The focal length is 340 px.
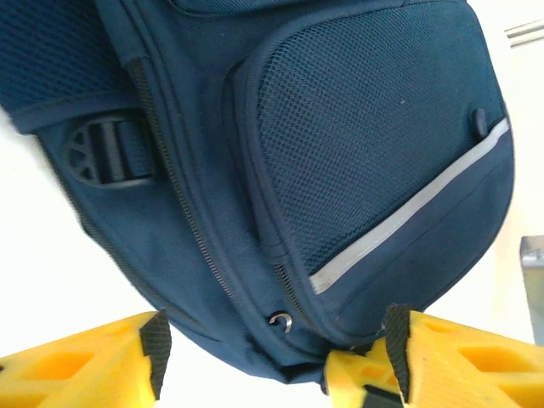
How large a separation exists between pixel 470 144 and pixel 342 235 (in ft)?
0.450

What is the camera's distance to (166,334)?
92 millimetres

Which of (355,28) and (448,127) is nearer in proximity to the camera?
(355,28)

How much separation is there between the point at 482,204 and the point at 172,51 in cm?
21.9

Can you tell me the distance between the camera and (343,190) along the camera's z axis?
15.1 cm

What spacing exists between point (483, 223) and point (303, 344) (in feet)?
0.506

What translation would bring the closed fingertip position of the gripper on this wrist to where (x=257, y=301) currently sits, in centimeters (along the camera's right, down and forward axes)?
(-0.8, 0.8, 5.3)

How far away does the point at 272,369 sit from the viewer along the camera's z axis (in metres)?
0.181

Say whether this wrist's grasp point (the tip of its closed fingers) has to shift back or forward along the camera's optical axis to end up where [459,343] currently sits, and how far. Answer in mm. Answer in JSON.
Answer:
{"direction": "back", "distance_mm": 23}

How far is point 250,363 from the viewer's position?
178mm

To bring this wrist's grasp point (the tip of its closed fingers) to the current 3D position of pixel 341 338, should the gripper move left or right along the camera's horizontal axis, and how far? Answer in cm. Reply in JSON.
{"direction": "right", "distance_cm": 3.1}

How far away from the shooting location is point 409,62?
177 mm

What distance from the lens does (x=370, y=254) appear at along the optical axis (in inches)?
6.36

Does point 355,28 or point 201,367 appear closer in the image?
point 355,28

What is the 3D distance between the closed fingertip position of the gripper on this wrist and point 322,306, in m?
0.057

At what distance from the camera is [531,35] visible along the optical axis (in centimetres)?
64.5

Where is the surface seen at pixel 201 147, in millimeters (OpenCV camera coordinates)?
(-27, -21, 128)

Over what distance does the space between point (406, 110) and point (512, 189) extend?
0.142m

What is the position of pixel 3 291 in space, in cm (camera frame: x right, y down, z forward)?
(-12.2, 4.0, 15.1)

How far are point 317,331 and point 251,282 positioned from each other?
41 mm

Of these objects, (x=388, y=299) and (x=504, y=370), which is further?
(x=388, y=299)

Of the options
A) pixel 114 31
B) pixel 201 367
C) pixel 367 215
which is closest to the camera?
pixel 114 31

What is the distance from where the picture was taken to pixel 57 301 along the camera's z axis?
16.5 cm

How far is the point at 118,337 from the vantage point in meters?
0.075

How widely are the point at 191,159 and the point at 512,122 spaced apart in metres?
0.756

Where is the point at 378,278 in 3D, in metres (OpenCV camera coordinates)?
(0.054, 0.038, 0.168)

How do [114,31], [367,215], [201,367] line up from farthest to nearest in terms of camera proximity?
[201,367]
[367,215]
[114,31]
